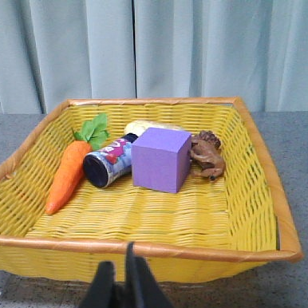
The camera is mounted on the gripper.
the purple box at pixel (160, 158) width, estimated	77 mm.
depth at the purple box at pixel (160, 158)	472 mm.
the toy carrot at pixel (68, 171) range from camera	498 mm.
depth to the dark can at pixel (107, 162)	492 mm.
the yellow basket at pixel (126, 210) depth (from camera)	459 mm.
